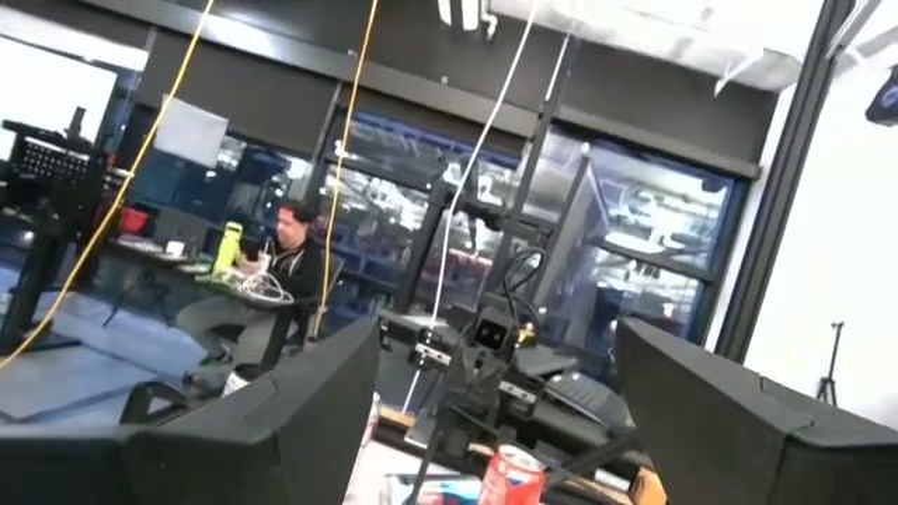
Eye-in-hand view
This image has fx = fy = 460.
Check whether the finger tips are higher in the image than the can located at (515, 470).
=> Yes.
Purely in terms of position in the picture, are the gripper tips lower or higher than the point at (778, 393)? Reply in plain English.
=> In the picture, the gripper tips appear higher than the point at (778, 393).
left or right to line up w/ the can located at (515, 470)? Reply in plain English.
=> In this image, the can located at (515, 470) sits on the gripper's right.
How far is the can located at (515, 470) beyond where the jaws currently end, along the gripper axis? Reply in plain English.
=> The can located at (515, 470) lies ahead of the gripper tips, along the gripper axis, by 0.288 meters.
